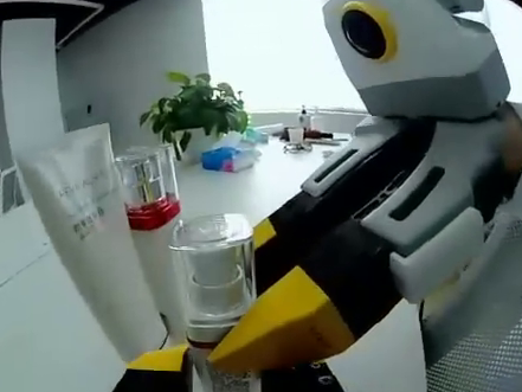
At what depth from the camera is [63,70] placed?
2.555 m

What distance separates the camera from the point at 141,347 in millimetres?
125

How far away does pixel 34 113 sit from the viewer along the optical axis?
1.757m

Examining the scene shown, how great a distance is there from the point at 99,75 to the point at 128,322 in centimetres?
351.2

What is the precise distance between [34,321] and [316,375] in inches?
12.66

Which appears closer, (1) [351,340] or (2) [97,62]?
(1) [351,340]

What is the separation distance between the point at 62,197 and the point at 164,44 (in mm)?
2886

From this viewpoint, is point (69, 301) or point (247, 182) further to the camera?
point (247, 182)

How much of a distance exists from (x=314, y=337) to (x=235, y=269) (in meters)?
0.032

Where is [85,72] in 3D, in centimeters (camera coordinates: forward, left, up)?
(250.7, 226.1, 179.6)

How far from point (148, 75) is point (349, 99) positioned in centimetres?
211.4

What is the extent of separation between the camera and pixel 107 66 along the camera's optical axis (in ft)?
8.000

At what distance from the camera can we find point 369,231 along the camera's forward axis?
0.069 m

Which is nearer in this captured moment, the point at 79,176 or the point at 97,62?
the point at 79,176

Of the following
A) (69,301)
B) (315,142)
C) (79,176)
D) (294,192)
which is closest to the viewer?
(79,176)

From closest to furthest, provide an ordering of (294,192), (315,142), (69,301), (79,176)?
1. (79,176)
2. (69,301)
3. (294,192)
4. (315,142)

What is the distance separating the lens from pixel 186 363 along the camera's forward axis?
0.265ft

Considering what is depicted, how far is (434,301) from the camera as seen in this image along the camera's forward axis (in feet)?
0.664

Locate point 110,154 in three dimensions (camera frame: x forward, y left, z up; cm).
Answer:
(12.2, 8.3, 2.6)

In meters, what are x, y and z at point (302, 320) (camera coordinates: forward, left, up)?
(0.060, -0.012, -0.032)

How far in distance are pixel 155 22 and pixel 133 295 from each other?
3.087 metres

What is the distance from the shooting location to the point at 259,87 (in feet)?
7.417

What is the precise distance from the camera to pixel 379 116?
12.3 centimetres
